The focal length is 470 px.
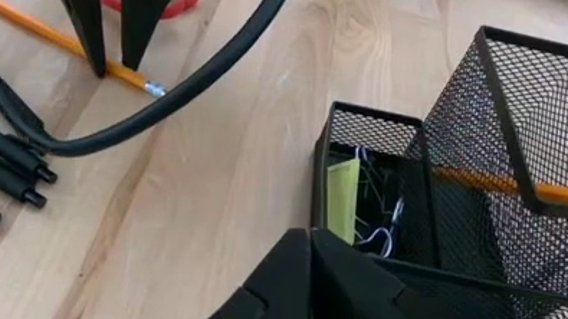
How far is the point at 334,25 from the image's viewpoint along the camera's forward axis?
0.373 m

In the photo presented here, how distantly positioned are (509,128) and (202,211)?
14.4 cm

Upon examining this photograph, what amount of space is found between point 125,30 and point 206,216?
0.428 ft

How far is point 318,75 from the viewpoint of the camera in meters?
0.327

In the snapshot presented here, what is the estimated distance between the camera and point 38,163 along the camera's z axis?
22.3 centimetres

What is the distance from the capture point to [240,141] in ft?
0.893

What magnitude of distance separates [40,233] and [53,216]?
0.034ft

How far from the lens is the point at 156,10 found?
272 mm

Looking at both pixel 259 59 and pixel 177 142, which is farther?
pixel 259 59

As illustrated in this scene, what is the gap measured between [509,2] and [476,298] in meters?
0.372

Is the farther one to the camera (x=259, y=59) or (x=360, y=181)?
(x=259, y=59)

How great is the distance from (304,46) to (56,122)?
7.11 inches

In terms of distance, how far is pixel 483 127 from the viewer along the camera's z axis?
0.199 metres

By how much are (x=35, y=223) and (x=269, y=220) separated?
11.3 cm

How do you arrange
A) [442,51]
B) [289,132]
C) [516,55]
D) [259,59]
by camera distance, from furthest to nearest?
[442,51]
[259,59]
[289,132]
[516,55]

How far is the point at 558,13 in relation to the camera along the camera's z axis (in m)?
0.469

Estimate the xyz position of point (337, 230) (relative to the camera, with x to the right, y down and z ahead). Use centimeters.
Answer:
(2.4, 3.3, 21.5)

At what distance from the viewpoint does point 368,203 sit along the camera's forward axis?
0.256 m

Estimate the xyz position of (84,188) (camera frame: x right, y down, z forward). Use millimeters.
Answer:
(-101, 15, 229)

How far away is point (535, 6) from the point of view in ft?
1.543

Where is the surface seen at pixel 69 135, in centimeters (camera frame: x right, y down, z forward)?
(-11.7, -1.3, 24.8)

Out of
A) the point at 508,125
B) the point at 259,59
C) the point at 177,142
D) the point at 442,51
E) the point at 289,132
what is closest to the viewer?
the point at 508,125

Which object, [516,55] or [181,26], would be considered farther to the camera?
[181,26]
